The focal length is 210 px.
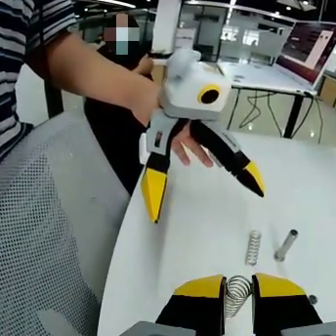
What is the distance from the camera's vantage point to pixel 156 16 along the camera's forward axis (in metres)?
4.225

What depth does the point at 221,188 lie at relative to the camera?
35.9 centimetres

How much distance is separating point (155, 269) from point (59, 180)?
16.3 cm

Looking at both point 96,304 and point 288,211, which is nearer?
point 96,304

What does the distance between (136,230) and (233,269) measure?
5.84 inches

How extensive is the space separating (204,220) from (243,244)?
2.77 inches

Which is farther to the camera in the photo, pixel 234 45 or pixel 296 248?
pixel 234 45

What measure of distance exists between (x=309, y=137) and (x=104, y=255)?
297.9 cm

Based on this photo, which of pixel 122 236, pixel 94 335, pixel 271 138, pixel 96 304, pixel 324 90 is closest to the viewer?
pixel 94 335

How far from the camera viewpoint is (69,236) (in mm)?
234

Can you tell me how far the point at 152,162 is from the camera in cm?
20.7

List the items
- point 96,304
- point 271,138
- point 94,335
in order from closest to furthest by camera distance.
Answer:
point 94,335
point 96,304
point 271,138

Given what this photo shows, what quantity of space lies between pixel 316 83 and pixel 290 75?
156mm

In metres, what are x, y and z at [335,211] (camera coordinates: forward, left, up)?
(0.288, -0.309, -0.079)

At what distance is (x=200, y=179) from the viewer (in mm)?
383

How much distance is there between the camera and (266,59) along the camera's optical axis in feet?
14.025

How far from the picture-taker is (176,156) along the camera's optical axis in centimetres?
44.7

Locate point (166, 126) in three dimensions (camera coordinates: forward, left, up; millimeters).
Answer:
(239, 3, 48)

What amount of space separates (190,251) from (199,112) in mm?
180

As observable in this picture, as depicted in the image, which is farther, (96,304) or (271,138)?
(271,138)

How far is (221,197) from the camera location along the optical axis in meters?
0.340

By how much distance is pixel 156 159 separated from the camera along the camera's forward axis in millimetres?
210

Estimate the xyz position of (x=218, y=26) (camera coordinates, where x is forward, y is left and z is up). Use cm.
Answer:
(425.7, -97.3, 359.7)
